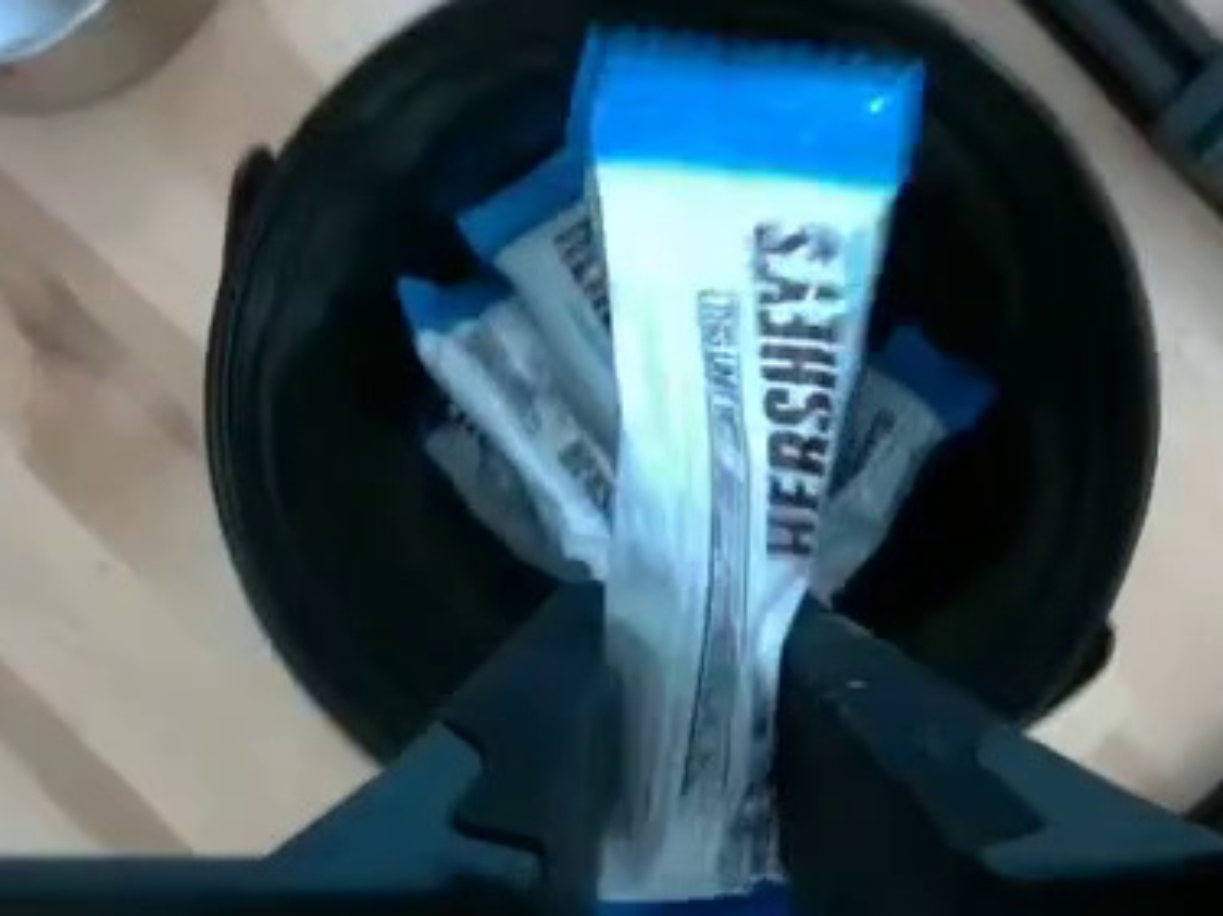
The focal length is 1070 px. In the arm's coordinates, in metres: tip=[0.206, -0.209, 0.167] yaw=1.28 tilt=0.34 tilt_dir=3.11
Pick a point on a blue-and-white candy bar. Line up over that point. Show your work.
Blue-and-white candy bar: at (722, 376)
Spot straight below the gripper: (707, 642)
Offset right in the picture ≈ 0.000 m
Offset up in the picture ≈ 0.026 m
Picture right, in the arm's axes = (cos(yaw), sin(yaw)) = (cos(1.28), sin(1.28)) = (0.287, 0.958)
Picture up, in the arm's axes = (-sin(yaw), cos(yaw)) = (-0.958, 0.287)
Move = offset right * picture right + offset up * picture up = 0.000 * (0.287, 0.958) + 0.026 * (-0.958, 0.287) = (-0.025, 0.007) m
New position = tip + move = (0.206, -0.209) + (-0.025, 0.007) = (0.181, -0.202) m
Length of the move = sqrt((-0.025)^2 + 0.007^2) = 0.026 m
Lined up already (within 0.02 m)? 0.026 >= 0.02, so no
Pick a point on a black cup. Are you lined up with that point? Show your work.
Black cup: at (269, 376)
Spot straight below the gripper: (707, 642)
Offset right in the picture ≈ -0.075 m
Offset up in the picture ≈ 0.031 m
Picture right, in the arm's axes = (cos(yaw), sin(yaw)) = (cos(1.28), sin(1.28)) = (0.287, 0.958)
Picture up, in the arm's axes = (-sin(yaw), cos(yaw)) = (-0.958, 0.287)
Move = offset right * picture right + offset up * picture up = -0.075 * (0.287, 0.958) + 0.031 * (-0.958, 0.287) = (-0.051, -0.063) m
New position = tip + move = (0.206, -0.209) + (-0.051, -0.063) = (0.155, -0.272) m
Length of the move = sqrt((-0.051)^2 + (-0.063)^2) = 0.081 m
Lined up (within 0.02 m)? 0.081 >= 0.02, so no
